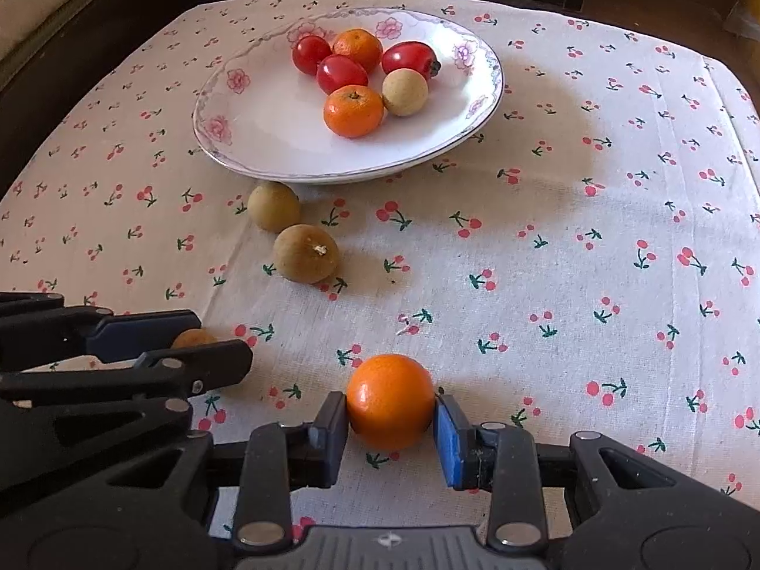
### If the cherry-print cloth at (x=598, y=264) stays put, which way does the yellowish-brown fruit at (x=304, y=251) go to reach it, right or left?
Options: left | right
right

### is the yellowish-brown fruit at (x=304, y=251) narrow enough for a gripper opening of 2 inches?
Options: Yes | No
Yes

